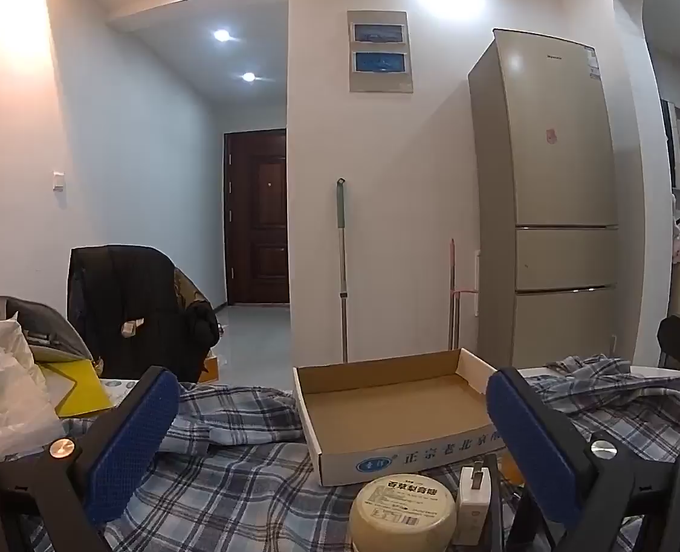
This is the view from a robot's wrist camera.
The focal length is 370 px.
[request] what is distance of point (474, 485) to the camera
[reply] That's 0.22 metres.
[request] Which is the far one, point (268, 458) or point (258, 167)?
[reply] Looks like point (258, 167).
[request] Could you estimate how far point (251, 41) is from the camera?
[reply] I'd say 2.46 metres.
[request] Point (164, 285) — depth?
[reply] The camera is 1.39 metres from point (164, 285).
